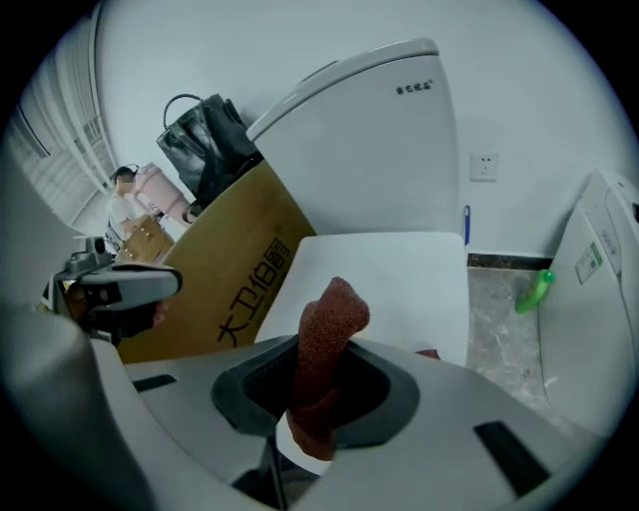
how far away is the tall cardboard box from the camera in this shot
The camera is 34.6 cm from the tall cardboard box.

